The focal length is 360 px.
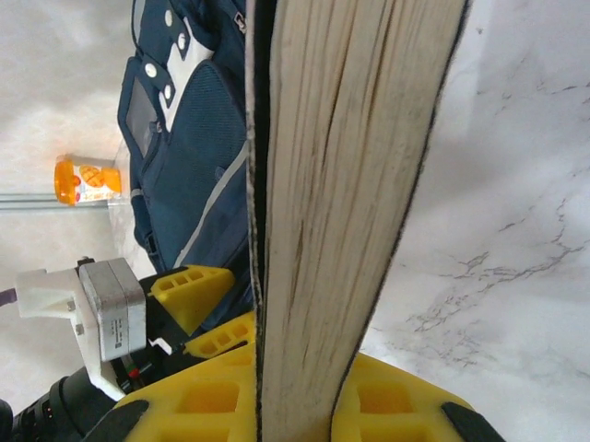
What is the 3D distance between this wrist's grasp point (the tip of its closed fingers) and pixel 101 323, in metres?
0.133

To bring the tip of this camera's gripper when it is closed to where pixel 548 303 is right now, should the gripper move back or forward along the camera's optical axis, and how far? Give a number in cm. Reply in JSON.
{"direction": "forward", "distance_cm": 8.6}

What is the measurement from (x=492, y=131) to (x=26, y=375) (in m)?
0.920

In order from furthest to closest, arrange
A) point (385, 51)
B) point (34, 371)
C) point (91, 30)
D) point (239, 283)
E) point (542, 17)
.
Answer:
point (34, 371) > point (91, 30) > point (239, 283) > point (542, 17) > point (385, 51)

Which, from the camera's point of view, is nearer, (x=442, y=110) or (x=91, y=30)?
(x=442, y=110)

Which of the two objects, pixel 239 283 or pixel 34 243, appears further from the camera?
pixel 34 243

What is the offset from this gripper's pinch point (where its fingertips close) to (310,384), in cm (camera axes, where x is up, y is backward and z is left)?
(0.9, 3.3, -0.2)

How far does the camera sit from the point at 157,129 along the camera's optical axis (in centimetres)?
43.0

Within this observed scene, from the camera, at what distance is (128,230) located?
76.2 cm

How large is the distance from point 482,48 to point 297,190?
0.648 feet

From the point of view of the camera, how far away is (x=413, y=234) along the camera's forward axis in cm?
23.6

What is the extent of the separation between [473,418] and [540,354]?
16.0 cm

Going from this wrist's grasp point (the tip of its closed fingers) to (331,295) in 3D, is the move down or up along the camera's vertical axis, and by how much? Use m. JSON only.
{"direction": "up", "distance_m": 0.025}

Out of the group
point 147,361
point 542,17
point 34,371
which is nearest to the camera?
point 542,17

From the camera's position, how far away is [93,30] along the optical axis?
1.651 feet

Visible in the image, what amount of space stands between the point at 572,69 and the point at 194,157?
0.896 ft

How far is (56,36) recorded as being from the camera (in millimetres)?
492

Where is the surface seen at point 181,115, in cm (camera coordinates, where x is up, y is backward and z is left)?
(10.2, -34.0, 10.7)

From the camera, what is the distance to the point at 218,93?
0.931ft

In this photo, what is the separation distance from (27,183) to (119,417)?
923 mm

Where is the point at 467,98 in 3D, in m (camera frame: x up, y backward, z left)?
(0.071, -0.203, -0.098)

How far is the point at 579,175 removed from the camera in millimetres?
166

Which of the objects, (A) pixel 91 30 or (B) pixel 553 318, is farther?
(A) pixel 91 30

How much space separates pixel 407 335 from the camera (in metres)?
0.245

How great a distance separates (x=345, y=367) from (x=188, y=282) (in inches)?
9.09

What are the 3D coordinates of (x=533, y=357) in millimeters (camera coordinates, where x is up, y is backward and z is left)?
(-69, -185, -123)

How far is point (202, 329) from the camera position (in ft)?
1.026
